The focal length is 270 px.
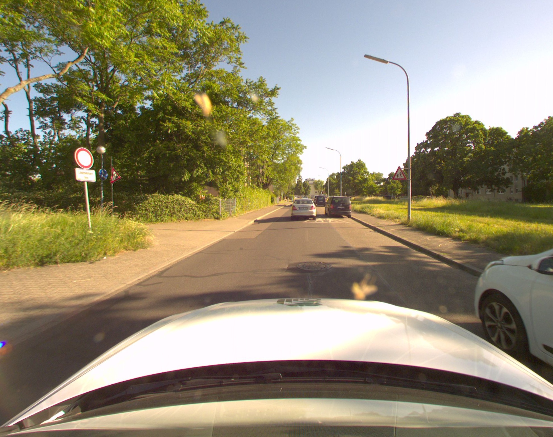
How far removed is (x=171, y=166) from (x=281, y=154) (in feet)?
109

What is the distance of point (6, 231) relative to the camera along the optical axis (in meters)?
7.15

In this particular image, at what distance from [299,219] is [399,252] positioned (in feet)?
36.8

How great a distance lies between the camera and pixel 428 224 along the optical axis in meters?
11.7

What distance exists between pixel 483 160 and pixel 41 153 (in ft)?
183

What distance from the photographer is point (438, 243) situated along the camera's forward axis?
8493 millimetres

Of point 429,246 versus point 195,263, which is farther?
point 429,246

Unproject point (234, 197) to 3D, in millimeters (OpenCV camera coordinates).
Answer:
(-3377, -1731, 22132)

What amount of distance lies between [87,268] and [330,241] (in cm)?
687

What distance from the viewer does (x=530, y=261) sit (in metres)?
2.05

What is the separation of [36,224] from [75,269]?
8.75 feet

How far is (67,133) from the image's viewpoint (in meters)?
18.4

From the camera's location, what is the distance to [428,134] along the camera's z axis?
47521 millimetres

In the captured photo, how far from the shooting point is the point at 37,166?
1707 centimetres

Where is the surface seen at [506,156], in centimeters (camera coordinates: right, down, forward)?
(4250, -1120, 4625)

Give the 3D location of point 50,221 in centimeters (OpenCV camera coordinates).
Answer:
(-676, 6, 868)

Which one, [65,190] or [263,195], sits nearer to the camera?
[65,190]

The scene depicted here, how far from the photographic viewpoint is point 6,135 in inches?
700

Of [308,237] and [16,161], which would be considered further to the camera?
[16,161]

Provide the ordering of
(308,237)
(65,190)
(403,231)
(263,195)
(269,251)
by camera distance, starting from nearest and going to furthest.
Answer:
(269,251) < (308,237) < (403,231) < (65,190) < (263,195)

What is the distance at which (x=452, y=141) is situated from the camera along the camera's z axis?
150 feet

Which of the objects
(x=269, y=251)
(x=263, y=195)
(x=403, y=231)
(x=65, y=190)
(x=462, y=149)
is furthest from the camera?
(x=462, y=149)

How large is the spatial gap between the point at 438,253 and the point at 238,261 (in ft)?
17.5
